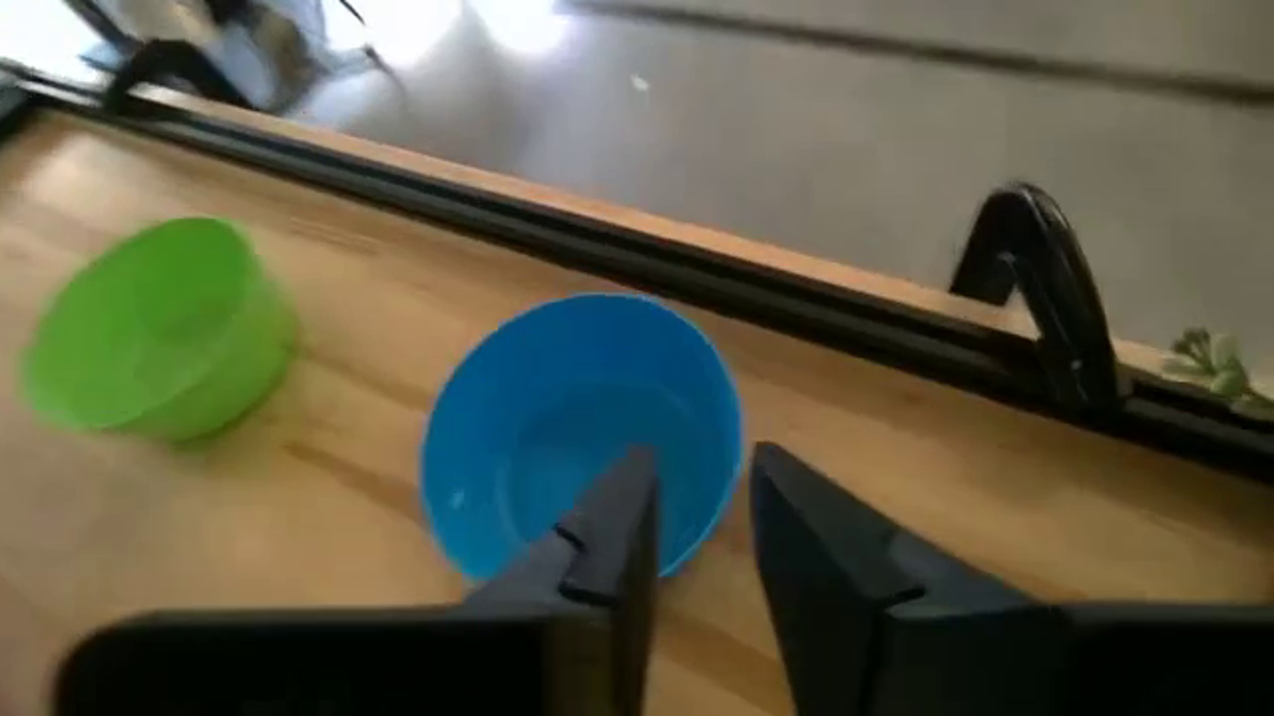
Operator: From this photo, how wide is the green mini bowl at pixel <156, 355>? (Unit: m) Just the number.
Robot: 0.112
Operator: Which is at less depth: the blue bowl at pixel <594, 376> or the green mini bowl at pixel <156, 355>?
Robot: blue bowl
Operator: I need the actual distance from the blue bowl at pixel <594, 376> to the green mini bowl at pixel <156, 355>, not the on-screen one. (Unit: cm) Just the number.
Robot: 25.2
